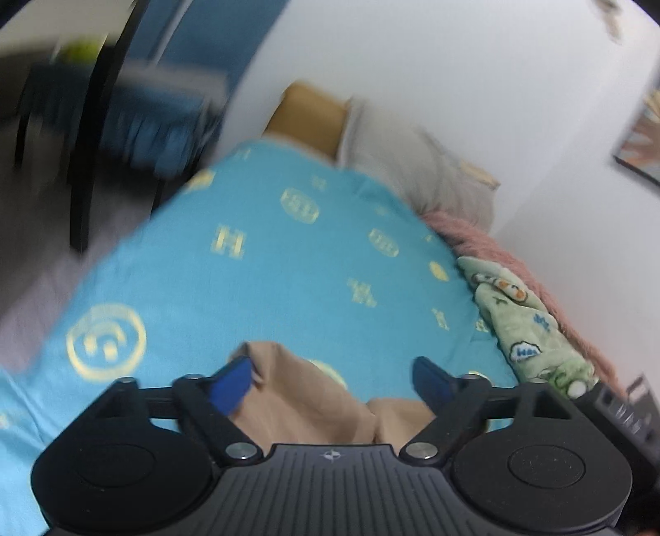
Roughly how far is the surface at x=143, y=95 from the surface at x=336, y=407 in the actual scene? 868 mm.
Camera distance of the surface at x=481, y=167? 1127 mm.
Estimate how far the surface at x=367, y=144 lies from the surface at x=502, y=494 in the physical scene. 984 mm.
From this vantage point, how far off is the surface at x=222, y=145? 1092 mm.
